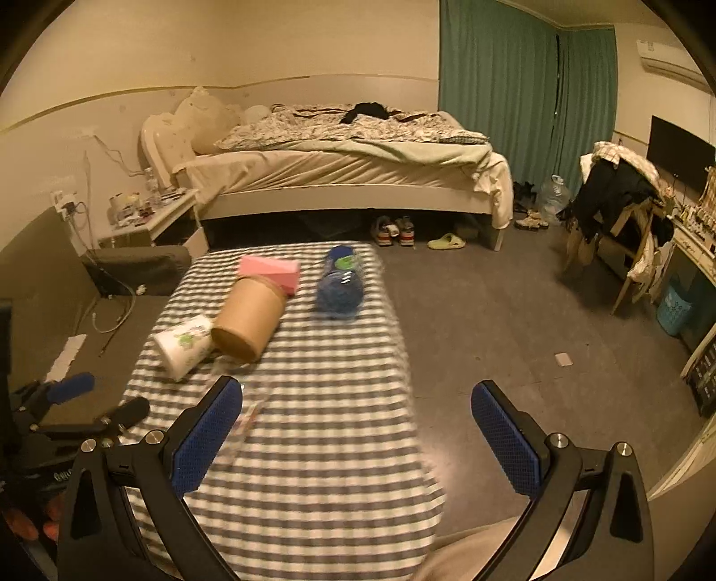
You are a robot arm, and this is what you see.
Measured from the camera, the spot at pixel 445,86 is 2.11 metres away.
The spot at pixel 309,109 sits 1.81 metres from the camera.
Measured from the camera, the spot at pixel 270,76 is 1.95 metres away.
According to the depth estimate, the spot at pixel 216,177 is 1.28 metres from the camera.
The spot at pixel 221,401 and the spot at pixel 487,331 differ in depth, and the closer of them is the spot at pixel 221,401.
